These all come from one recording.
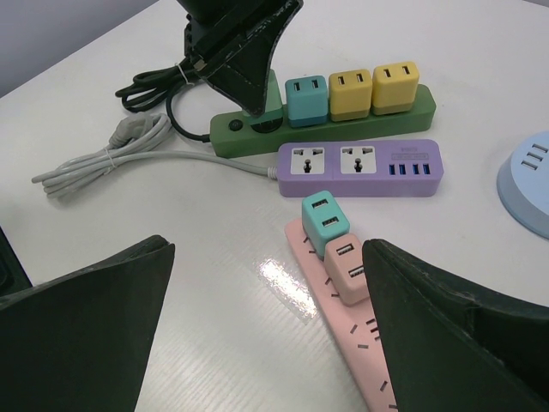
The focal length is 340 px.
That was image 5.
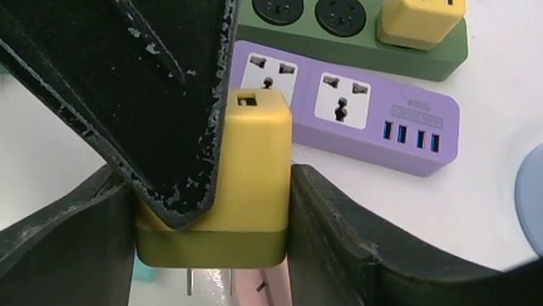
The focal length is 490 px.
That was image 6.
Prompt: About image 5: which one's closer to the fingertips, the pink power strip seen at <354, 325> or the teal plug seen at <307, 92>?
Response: pink power strip

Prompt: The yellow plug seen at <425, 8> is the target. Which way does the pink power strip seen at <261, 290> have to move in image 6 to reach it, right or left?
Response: right

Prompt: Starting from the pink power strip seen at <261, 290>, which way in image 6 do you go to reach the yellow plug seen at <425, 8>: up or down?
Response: up

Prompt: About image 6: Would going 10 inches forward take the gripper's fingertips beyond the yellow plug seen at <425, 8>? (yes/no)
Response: yes

